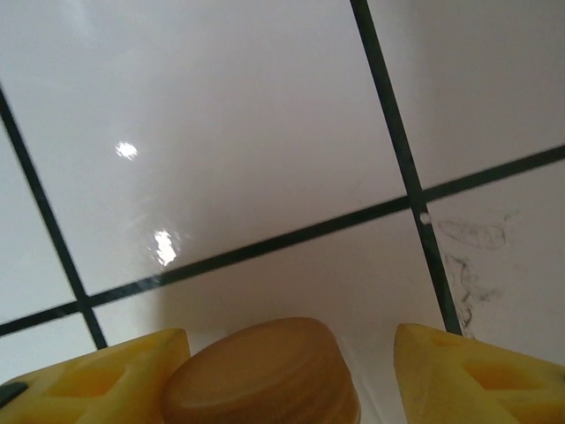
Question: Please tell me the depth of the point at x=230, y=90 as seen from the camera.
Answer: Roughly 0.092 meters.

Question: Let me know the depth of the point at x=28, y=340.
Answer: Roughly 0.107 meters.

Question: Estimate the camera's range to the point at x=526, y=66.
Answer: Roughly 0.087 meters.

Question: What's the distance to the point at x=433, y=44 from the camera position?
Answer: Roughly 0.088 meters.

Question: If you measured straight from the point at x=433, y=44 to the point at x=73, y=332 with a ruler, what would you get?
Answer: Roughly 0.130 meters.

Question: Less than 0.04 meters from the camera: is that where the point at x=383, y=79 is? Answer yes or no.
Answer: No.

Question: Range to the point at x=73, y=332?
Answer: Roughly 0.105 meters.

